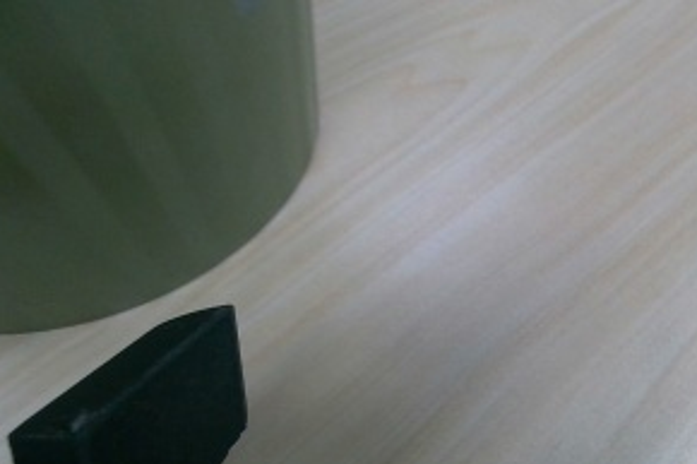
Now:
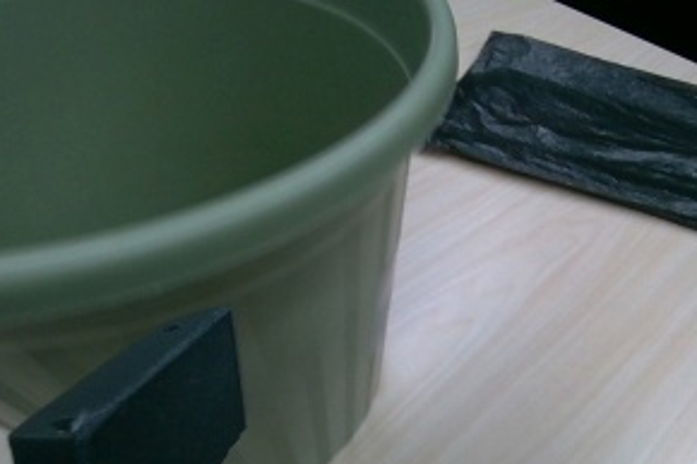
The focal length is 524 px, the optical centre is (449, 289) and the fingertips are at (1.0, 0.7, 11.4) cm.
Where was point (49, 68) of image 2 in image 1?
out of view
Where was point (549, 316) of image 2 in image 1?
[585, 78]
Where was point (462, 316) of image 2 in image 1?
[451, 75]
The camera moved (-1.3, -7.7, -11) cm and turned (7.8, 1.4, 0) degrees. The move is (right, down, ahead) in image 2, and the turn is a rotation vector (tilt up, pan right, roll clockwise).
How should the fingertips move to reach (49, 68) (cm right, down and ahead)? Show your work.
Same point in image 1: out of view, so can't triangulate
Depth ≈ 23.8 cm
Right of the camera ≈ -18.4 cm
Down from the camera ≈ -10.1 cm
Offset = (right, down, depth) - fingertips = (-18.4, -10.1, 23.8) - (1.0, 0.7, 11.4) = (-19.4, -10.8, 12.4) cm
Is that point where the fingertips would close? no
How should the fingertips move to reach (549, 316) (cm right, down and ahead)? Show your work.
Same point in image 1: (585, 78)
Lens distortion: small
With the camera's turn undone = (585, 78) rotated by (-7.8, -1.4, 0) degrees = (566, 158)
Shift in y = 158 - 316 = -158 px
Pixels from centre = 158 - 289 = -131 px
Depth = (focal length · move down - pixels from centre · move ahead) / shift = (524 · (-7.7) - (-131) · (-11)) / (-158) = (-4034.8 - 1441) / (-158) = -5475.8 / (-158) = 34.7 cm
Right of the camera = (x - centre x) · depth / focal length = (549 - 449) · 34.7 / 524 = 6.6 cm
Down from the camera = (y - centre y) · depth / focal length = (316 - 289) · 34.7 / 524 = 1.8 cm
Offset = (right, down, depth) - fingertips = (6.6, 1.8, 34.7) - (1.0, 0.7, 11.4) = (5.6, 1.1, 23.3) cm
Is that point where the fingertips would close? no
